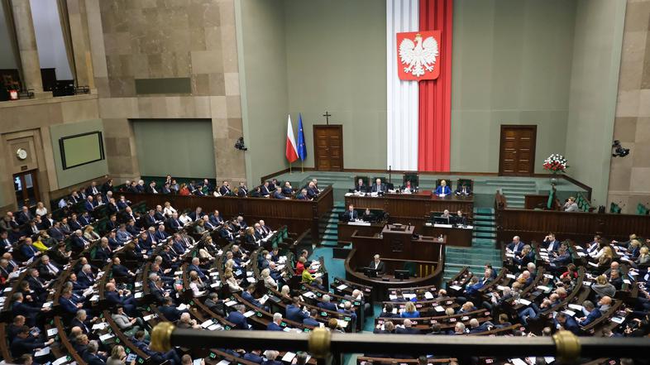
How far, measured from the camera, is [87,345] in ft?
26.0

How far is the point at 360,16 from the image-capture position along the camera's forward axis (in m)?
20.6

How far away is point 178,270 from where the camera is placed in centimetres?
1245

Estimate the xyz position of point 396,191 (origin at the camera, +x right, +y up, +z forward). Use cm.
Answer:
(248, -31, 1711)

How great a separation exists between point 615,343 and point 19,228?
55.0ft

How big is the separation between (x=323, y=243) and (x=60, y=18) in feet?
47.9

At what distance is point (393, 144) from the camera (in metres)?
21.3

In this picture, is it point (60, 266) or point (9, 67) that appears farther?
point (9, 67)

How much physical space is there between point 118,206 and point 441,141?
12873 mm

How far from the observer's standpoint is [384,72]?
20.7 m

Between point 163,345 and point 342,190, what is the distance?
685 inches

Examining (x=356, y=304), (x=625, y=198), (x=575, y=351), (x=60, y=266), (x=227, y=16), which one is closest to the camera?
(x=575, y=351)

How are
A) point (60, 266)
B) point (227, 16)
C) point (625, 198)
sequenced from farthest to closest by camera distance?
1. point (227, 16)
2. point (625, 198)
3. point (60, 266)

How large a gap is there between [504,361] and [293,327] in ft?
12.1

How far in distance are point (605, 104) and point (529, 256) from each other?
6370 mm

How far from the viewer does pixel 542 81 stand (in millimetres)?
19203

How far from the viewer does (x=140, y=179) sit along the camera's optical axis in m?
22.0

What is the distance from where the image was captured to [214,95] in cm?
1981

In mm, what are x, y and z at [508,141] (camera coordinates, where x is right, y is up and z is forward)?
(7432, 1644, 20047)

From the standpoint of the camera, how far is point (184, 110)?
2038cm

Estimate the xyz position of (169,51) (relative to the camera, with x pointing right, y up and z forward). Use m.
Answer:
(-6.30, 5.28, 19.97)

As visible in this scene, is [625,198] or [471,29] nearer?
[625,198]
